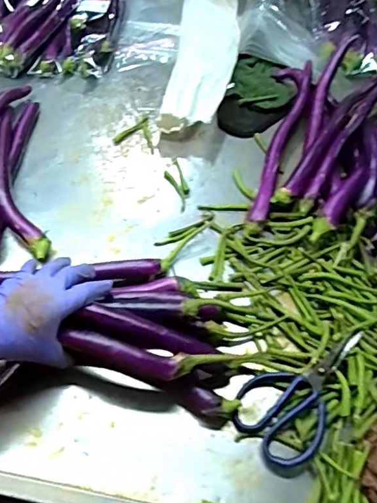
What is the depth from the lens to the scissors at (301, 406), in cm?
52.8
